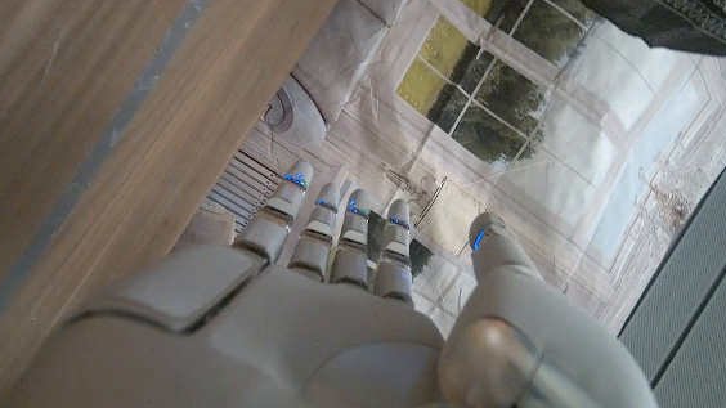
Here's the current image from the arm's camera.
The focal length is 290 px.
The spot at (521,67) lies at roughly 51 cm from the camera.
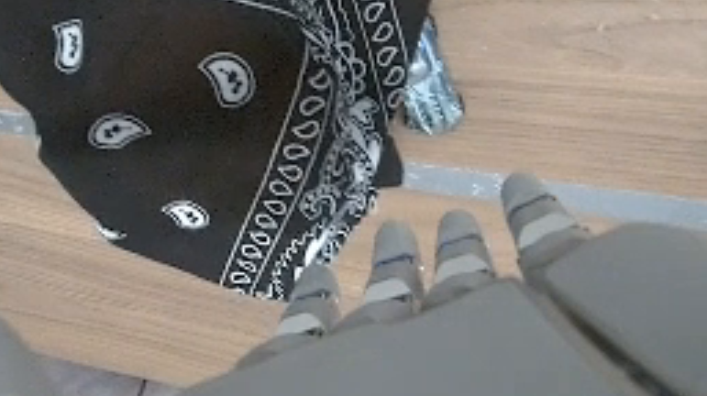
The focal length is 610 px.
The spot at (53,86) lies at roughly 29 cm from the camera.
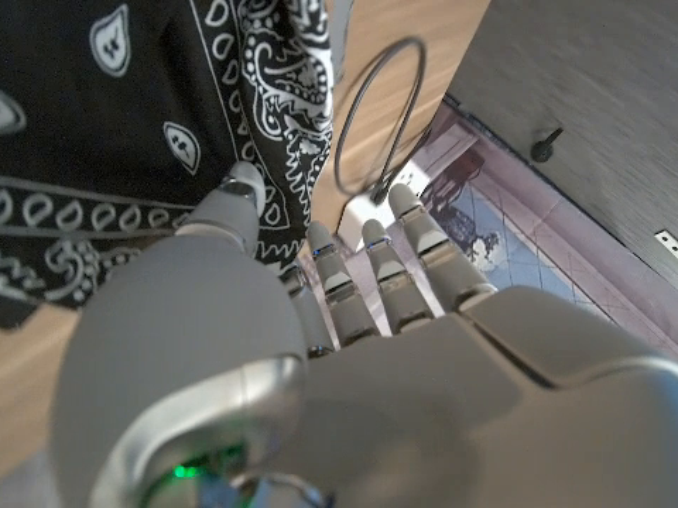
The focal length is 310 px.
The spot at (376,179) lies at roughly 46 cm from the camera.
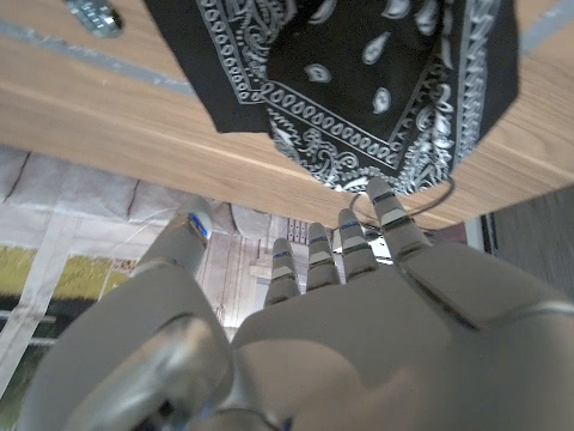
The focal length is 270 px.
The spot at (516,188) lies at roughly 36 cm from the camera.
